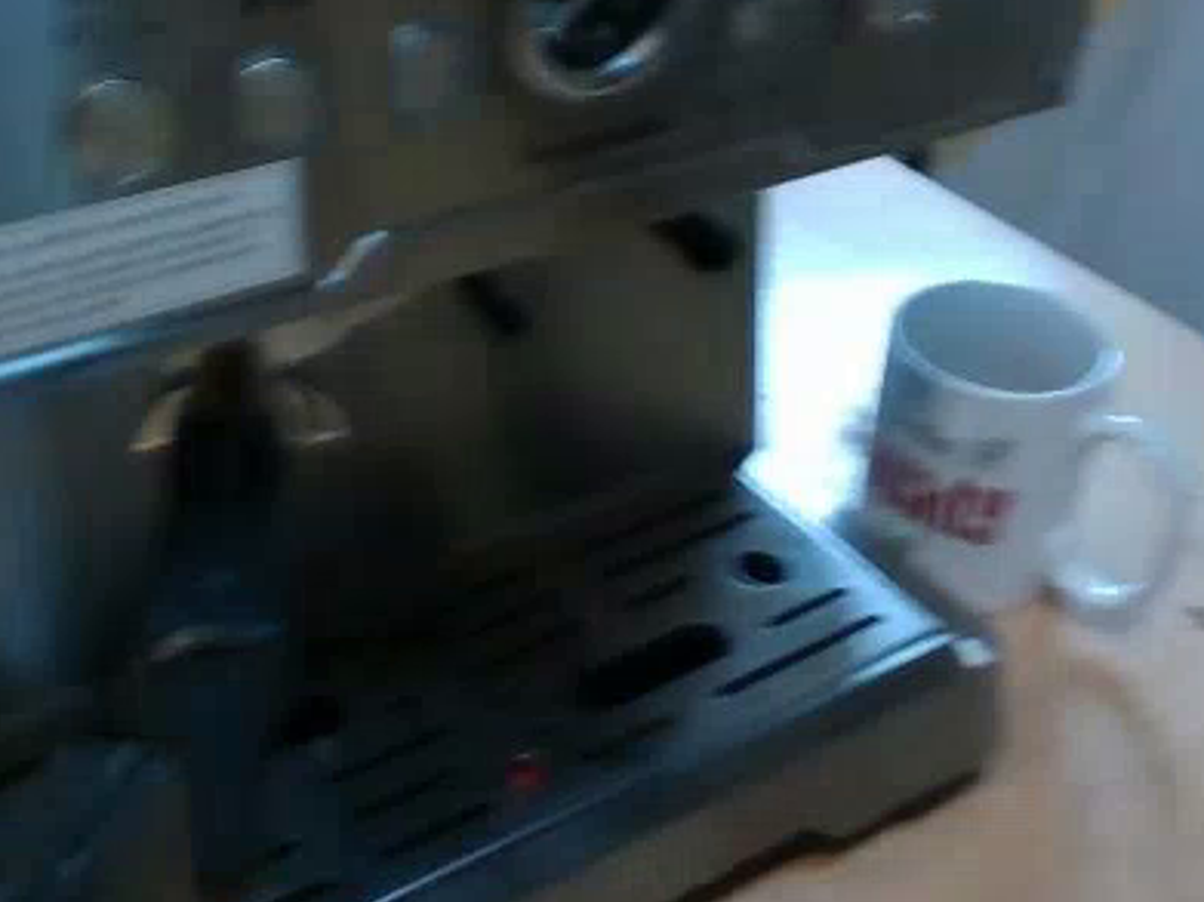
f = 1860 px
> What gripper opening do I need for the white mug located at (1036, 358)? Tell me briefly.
Around 0.119 m across.
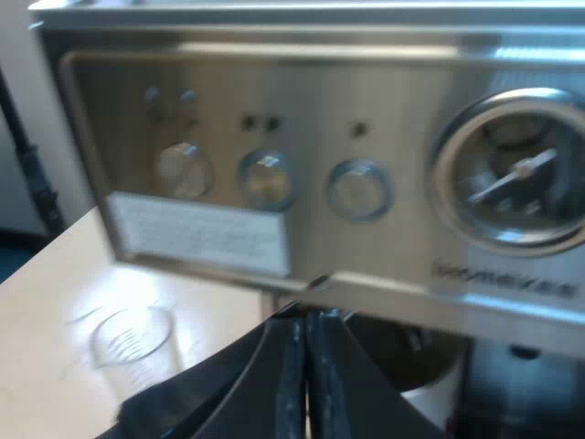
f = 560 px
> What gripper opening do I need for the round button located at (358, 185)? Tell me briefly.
Around 0.019 m across.
